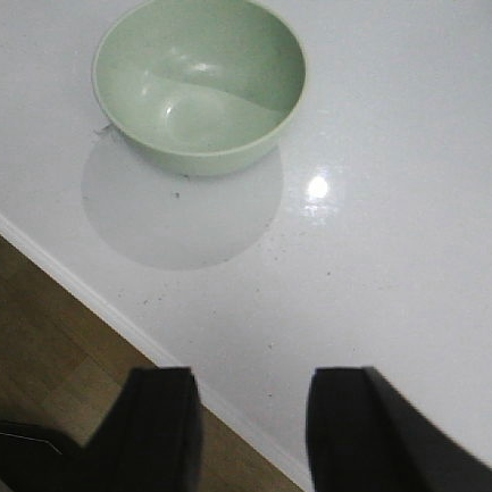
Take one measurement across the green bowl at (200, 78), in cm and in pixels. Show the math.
True size ≈ 12.7 cm
Opposite edges: (94, 87), (302, 87)
Apparent size = 302 - 94 = 208 px
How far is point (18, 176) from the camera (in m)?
0.381
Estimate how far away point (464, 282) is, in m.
0.357
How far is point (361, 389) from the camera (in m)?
0.103
